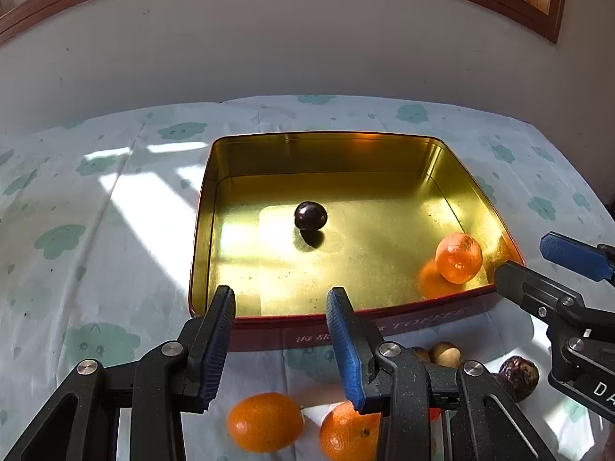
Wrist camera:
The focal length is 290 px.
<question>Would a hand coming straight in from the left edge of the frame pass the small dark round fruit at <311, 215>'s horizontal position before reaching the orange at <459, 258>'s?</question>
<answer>yes</answer>
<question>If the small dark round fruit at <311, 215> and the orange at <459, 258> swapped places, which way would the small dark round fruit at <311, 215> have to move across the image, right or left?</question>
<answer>right</answer>
